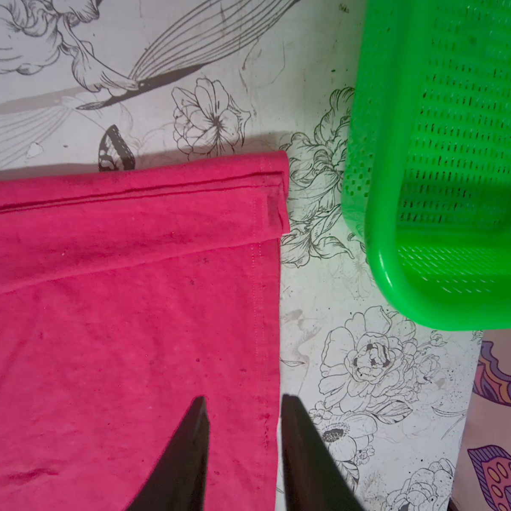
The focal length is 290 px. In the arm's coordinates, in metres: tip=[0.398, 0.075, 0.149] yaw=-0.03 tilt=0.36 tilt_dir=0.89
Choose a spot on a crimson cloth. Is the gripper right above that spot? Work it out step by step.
Crimson cloth: pixel (51, 305)
Going straight down, the gripper lands at: (210, 286)
Offset right in the image ≈ -0.114 m
Offset up in the image ≈ -0.006 m
Image right, in the arm's axes = (cos(yaw), sin(yaw)) = (cos(-0.03), sin(-0.03)) = (1.000, -0.030)
Image up, in the arm's axes = (-sin(yaw), cos(yaw)) = (0.030, 1.000)
Move = offset right × image right + offset up × image up = -0.114 × (1.000, -0.030) + (-0.006) × (0.030, 1.000) = (-0.114, -0.003) m
New position = tip + move = (0.398, 0.075) + (-0.114, -0.003) = (0.284, 0.072) m
Distance to move = √((-0.114)² + (-0.003)²) = 0.114 m
Lined up (within 0.02 m)? 0.114 ≥ 0.02, so no
